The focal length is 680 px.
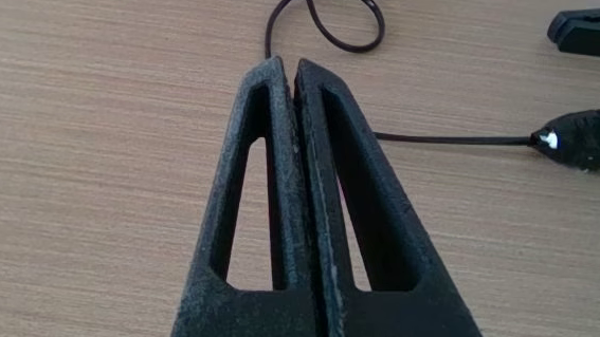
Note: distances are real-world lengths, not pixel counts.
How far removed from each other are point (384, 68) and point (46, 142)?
0.20m

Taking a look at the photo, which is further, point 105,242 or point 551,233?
point 551,233

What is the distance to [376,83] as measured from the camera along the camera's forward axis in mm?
392

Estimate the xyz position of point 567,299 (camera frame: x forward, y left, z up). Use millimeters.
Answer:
(330, -121, -59)

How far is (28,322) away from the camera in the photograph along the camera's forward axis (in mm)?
275

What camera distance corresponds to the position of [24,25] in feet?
1.23

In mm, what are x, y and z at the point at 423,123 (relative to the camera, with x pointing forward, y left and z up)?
(380, -66, 26)

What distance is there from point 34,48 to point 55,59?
1.6 centimetres

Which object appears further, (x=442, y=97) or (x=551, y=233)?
(x=442, y=97)

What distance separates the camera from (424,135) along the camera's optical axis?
1.227 ft

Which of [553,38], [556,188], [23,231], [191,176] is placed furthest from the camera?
[553,38]

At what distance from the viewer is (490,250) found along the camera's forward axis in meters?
0.34

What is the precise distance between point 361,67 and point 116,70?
0.459ft

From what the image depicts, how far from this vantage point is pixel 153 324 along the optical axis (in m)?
0.28

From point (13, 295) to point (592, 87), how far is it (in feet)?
1.12

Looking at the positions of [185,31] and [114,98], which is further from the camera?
[185,31]

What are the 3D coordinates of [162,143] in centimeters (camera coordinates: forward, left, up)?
(34.0, 7.0, 1.3)

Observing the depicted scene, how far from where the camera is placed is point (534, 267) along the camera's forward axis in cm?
33.8

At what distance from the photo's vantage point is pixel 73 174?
320 millimetres

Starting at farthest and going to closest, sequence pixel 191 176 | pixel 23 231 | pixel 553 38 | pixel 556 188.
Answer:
1. pixel 553 38
2. pixel 556 188
3. pixel 191 176
4. pixel 23 231

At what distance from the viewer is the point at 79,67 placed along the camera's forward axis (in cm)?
36.2

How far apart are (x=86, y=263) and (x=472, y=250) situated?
179 millimetres

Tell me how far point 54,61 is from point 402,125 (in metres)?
0.19
